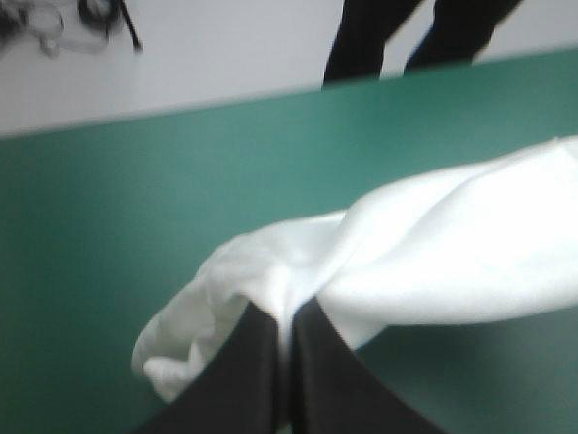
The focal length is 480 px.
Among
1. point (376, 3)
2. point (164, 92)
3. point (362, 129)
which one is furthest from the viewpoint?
point (164, 92)

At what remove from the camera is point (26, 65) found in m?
1.568

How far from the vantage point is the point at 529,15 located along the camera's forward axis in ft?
6.944

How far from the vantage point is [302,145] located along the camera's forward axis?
524 mm

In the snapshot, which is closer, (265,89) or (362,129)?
(362,129)

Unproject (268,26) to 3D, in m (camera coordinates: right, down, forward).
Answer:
(-0.076, -0.720, 1.807)

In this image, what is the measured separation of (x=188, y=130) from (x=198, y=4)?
1.514m

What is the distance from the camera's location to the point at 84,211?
1.480 ft

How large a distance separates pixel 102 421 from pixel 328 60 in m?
1.093

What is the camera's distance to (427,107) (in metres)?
0.578

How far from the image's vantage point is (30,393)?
1.213 ft

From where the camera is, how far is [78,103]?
1.518m

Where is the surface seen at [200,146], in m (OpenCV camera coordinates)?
(-0.093, -0.074, 0.506)

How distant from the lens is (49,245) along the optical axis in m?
0.430

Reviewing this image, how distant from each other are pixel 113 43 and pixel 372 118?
4.597 feet

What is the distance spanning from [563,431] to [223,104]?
17.39 inches

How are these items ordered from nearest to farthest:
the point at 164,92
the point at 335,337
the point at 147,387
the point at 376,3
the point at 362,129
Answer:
the point at 335,337 → the point at 147,387 → the point at 362,129 → the point at 376,3 → the point at 164,92

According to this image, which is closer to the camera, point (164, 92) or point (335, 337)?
point (335, 337)

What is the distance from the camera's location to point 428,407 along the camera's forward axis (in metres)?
0.402

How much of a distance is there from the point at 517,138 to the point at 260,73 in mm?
1238

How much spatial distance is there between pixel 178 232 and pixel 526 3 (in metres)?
2.282

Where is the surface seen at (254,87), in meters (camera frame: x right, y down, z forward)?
(-0.119, -0.445, 1.645)

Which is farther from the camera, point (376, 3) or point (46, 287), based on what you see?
point (376, 3)
